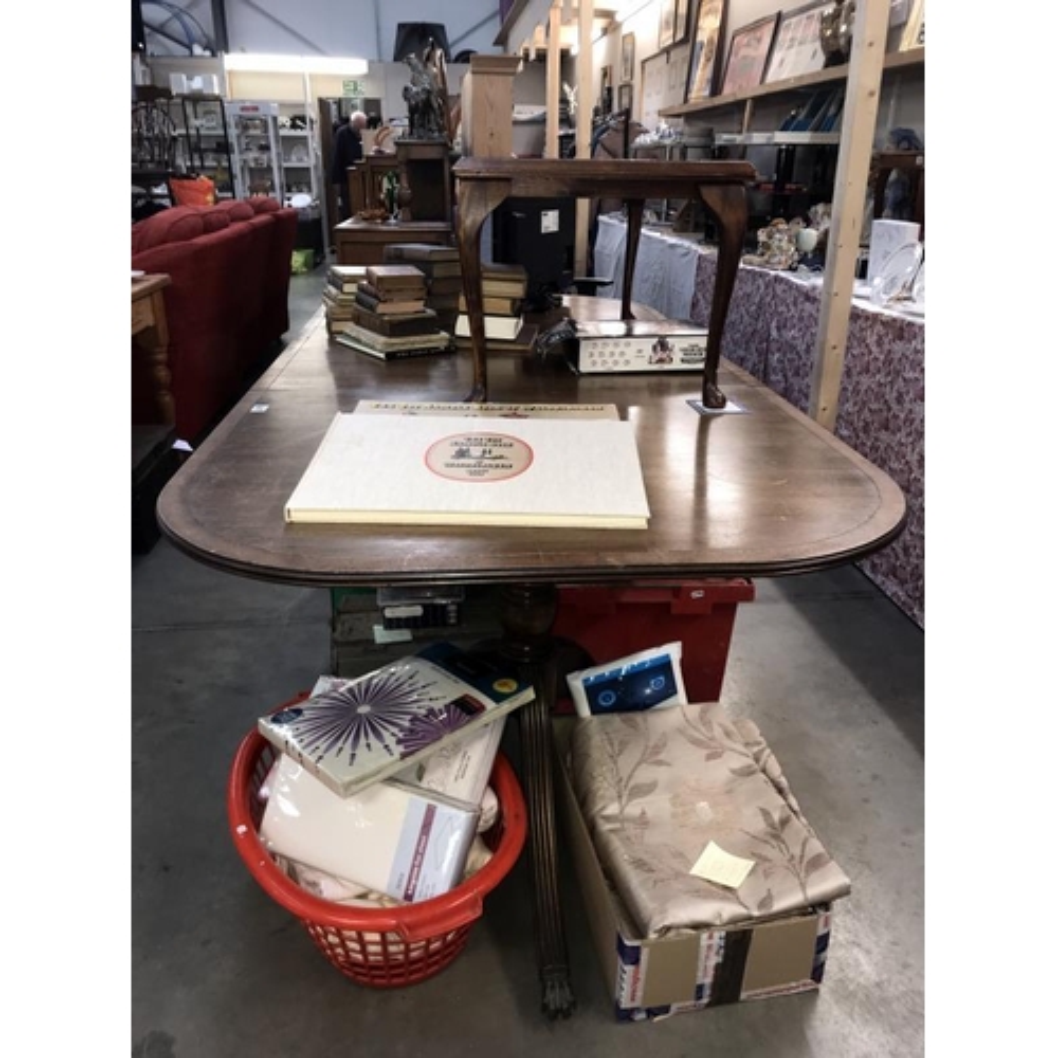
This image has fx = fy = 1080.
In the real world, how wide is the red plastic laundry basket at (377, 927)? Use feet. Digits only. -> 1.2
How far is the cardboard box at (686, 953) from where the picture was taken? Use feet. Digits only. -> 4.9
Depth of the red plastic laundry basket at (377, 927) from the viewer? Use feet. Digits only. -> 4.7
